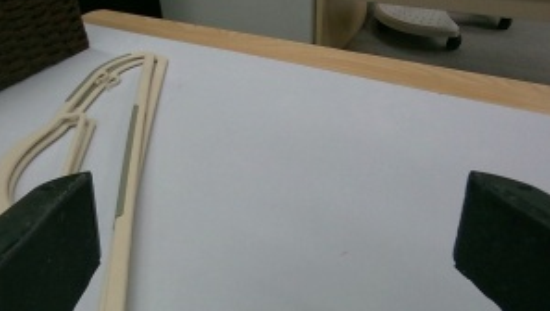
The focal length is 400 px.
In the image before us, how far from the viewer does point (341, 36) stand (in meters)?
1.772

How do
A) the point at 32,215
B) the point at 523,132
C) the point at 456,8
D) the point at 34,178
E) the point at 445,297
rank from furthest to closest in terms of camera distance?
1. the point at 456,8
2. the point at 523,132
3. the point at 34,178
4. the point at 445,297
5. the point at 32,215

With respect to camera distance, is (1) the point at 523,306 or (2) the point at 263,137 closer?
(1) the point at 523,306

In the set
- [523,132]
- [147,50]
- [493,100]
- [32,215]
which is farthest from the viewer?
[147,50]

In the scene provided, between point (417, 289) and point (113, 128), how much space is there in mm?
293

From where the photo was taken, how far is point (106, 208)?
0.294m

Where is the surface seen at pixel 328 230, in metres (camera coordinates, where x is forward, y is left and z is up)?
(0.273, -0.035, -0.050)

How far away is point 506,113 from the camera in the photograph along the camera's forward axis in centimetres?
36.9

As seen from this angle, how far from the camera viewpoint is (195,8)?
1.657 metres

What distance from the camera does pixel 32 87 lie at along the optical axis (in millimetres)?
443

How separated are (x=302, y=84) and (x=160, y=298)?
266 mm

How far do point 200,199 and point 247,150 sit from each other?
0.212ft

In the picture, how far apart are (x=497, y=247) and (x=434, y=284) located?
17.2 centimetres

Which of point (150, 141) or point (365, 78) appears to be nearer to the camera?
point (150, 141)

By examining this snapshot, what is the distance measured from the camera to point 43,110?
0.404 m

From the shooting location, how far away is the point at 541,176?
30.7cm

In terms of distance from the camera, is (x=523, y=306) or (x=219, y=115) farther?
(x=219, y=115)

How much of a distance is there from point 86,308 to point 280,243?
0.413 feet

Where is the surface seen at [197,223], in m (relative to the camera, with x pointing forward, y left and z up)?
(0.280, 0.055, -0.048)

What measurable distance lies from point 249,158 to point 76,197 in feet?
0.825

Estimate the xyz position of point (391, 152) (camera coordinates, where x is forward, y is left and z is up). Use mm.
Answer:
(333, -93, 2)

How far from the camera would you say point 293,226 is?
0.906ft

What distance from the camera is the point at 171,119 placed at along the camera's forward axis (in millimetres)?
383
